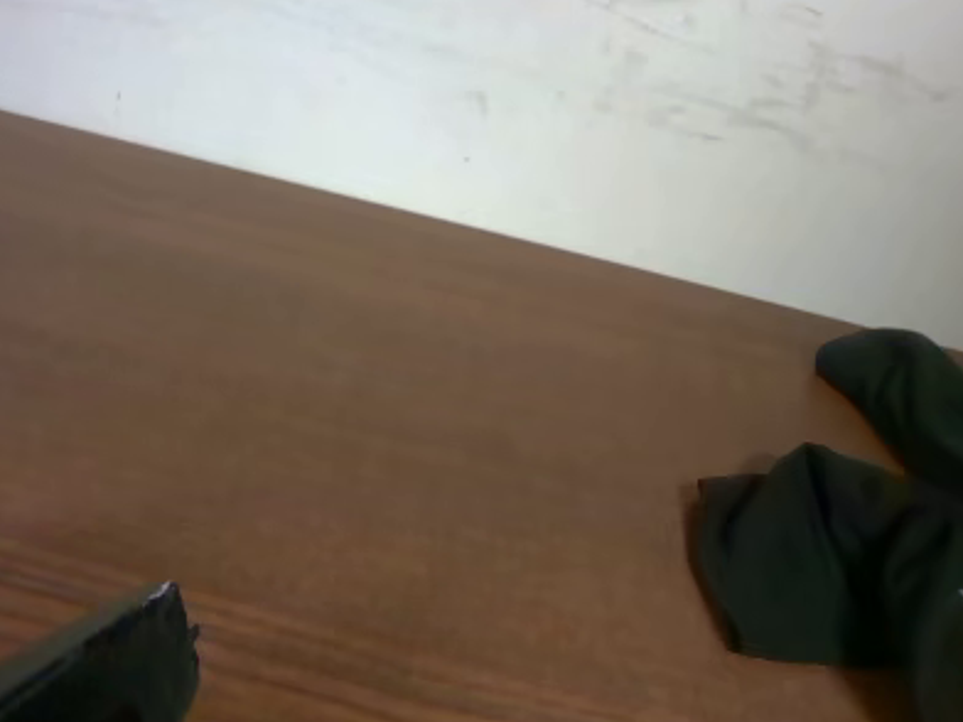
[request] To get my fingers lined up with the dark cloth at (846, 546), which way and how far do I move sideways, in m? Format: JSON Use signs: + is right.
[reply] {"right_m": 0.126}
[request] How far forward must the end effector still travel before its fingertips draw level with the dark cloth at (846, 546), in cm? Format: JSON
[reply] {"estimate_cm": 21.6}
